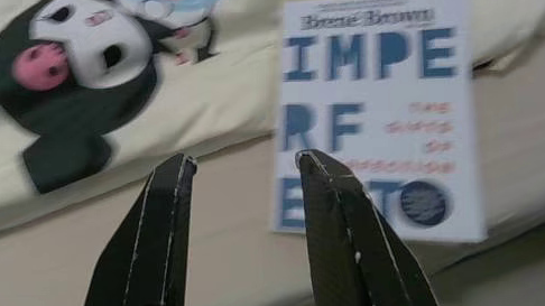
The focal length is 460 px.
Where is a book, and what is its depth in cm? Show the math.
Position in the image: (376, 107)
Opposite edges: (280, 113), (473, 113)
Span in pixels = 473 - 280 = 193 px
True span ~ 14.1 cm
Depth = focal length * true span / span in pixels = 460 * 14.1 / 193 = 33.6 cm
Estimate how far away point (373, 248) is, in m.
0.07
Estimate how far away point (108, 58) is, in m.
0.36
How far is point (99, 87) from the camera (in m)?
0.36
